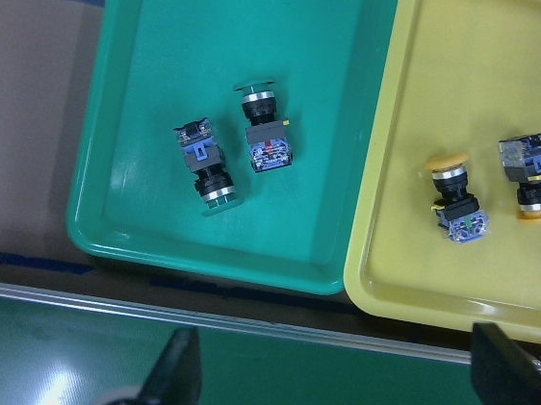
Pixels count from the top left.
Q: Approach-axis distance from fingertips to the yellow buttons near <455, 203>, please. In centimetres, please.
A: 22.6
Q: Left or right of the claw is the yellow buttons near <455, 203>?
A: right
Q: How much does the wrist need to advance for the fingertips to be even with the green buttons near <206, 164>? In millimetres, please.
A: 208
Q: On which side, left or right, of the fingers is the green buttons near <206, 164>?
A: left
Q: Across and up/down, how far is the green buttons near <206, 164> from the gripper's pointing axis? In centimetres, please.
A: 8.8 left / 4.2 up
